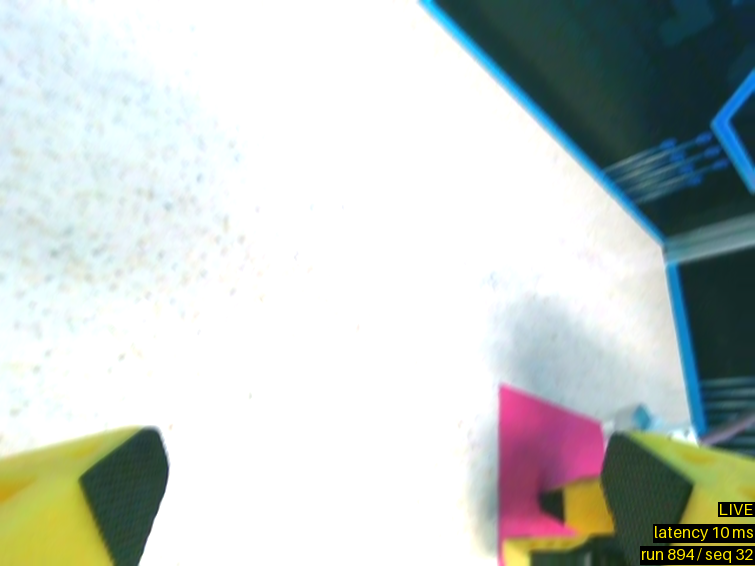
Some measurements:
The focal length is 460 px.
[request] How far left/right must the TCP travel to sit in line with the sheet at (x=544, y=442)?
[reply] Right 14.3 centimeters
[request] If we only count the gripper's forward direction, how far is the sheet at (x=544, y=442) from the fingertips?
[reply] 23.3 centimeters
